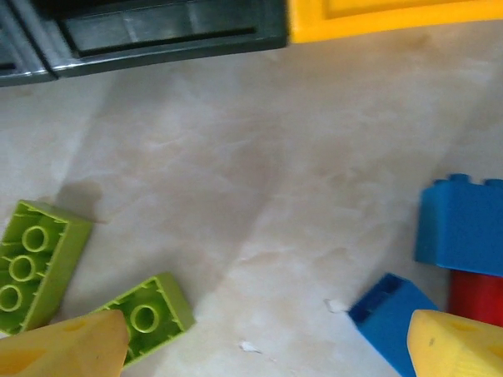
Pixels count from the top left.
Operator: If I want a cropped picture showing the blue brick at (467, 220) without the lime green brick at (156, 310), should I cut from the left or right side?
[A] right
[B] left
Robot: [B]
Operator: Using pixel coordinates with the origin at the top-left corner, does the blue brick at (467, 220) have a smaller x value than the lime green brick at (156, 310)?
[A] no
[B] yes
Robot: [A]
